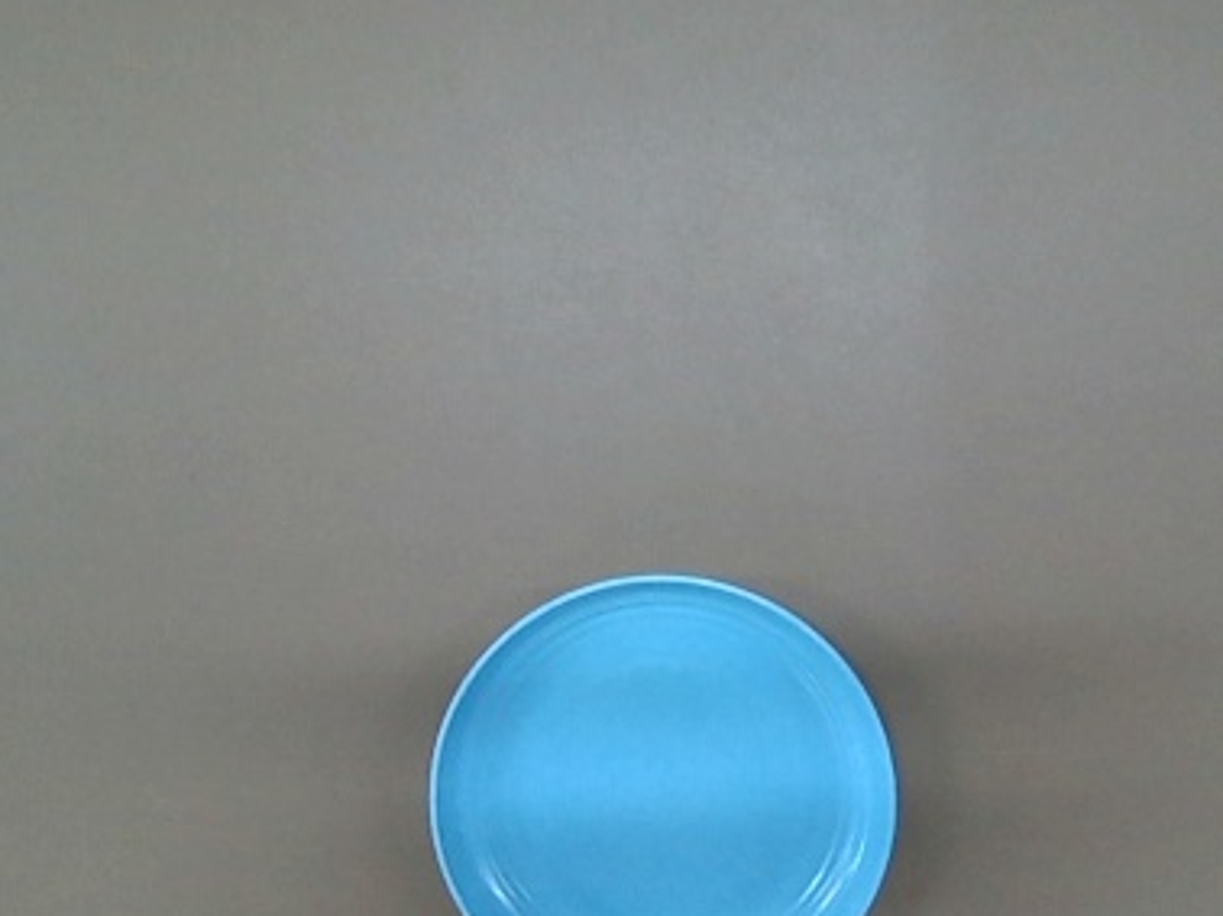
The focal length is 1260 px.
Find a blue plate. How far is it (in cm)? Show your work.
Position in the image: (664, 801)
Edges: (431, 801), (894, 801)
Size in pixels = 894 - 431 = 463 px
Physical size ≈ 19.7 cm
Depth = focal length × physical size / size in pixels = 1260 × 19.7 / 463 = 53.6 cm
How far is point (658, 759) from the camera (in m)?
0.55
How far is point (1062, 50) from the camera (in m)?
0.51
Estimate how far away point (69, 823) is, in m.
0.56
